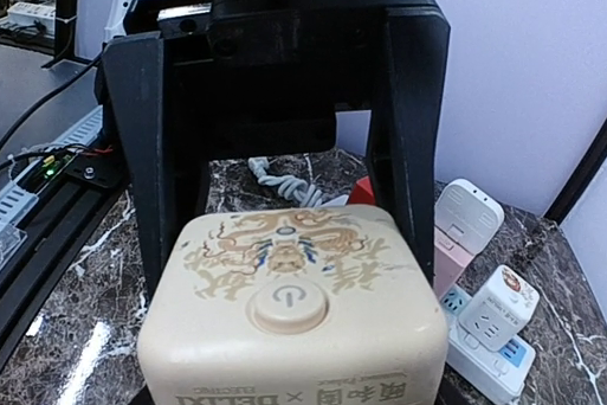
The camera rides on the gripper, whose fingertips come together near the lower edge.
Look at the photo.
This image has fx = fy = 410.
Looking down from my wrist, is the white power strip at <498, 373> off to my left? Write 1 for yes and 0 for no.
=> 0
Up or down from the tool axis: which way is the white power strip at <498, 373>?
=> Down.
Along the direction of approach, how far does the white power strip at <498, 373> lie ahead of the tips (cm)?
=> 15.9 centimetres.
